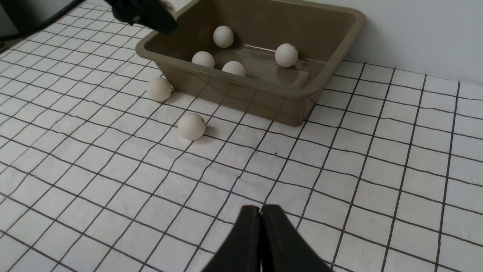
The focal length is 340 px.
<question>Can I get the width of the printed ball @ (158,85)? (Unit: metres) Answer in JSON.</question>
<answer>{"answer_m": 0.039}</answer>
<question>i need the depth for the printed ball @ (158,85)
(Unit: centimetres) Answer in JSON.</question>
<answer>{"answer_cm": 57.2}</answer>
